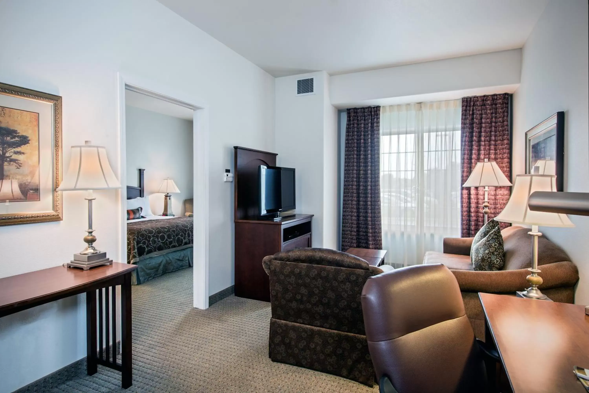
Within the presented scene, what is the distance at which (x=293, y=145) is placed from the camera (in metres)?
4.52

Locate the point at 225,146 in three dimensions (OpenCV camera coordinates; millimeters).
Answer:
(-785, -564, 3604)

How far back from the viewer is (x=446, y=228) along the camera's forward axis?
442 cm

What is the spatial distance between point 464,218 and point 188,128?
19.5 feet

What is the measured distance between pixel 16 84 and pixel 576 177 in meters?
3.56

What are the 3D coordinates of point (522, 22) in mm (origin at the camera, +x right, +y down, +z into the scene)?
(2179, -1661, 3031)

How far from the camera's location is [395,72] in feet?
13.8

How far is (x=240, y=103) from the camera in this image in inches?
152

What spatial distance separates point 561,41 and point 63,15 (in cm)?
347

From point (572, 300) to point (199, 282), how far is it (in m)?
3.05

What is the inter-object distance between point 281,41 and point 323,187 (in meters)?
1.89

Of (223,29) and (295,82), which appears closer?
(223,29)

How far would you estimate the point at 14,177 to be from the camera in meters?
1.83

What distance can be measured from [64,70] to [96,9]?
54 cm

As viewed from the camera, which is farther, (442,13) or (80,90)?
(442,13)

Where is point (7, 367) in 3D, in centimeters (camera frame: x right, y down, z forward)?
(-162, 96, 179)

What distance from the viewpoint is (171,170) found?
6.88 meters

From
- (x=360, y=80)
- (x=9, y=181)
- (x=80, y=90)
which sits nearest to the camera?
(x=9, y=181)

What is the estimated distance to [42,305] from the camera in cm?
197

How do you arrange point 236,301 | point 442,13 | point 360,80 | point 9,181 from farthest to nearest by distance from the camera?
point 360,80 > point 236,301 > point 442,13 > point 9,181

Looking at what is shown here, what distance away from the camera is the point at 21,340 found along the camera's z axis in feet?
6.09

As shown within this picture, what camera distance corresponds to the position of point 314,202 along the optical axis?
4434 millimetres

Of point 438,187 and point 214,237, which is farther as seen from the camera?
point 438,187
